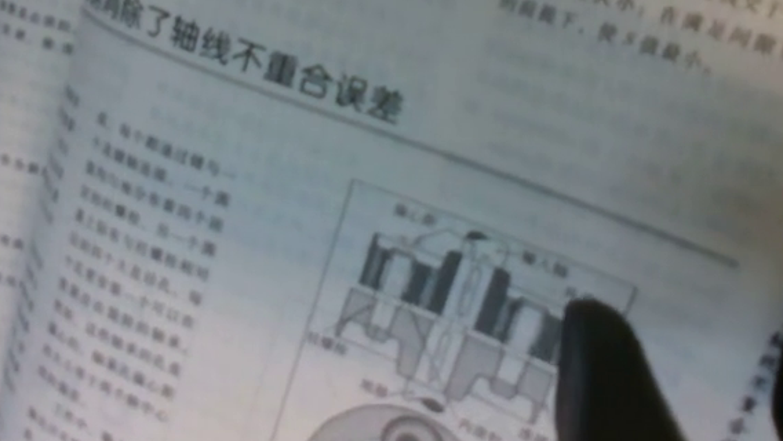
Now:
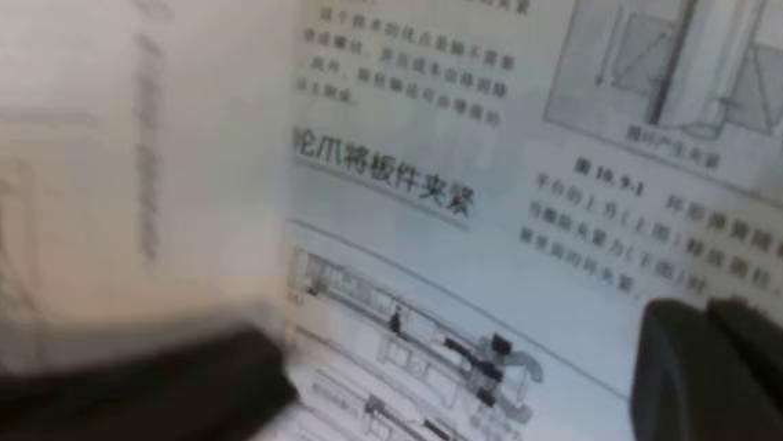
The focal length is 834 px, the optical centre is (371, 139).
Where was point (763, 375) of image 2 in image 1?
on the gripper
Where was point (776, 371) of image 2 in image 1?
on the gripper
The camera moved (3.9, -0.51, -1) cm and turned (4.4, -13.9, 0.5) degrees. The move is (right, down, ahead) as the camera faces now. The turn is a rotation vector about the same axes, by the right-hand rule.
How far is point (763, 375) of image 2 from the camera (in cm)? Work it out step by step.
In image 1: it moves with the camera, so can't triangulate
Estimated depth ≈ 9.8 cm
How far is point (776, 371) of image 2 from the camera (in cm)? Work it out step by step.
In image 1: it moves with the camera, so can't triangulate
Estimated depth ≈ 9.6 cm
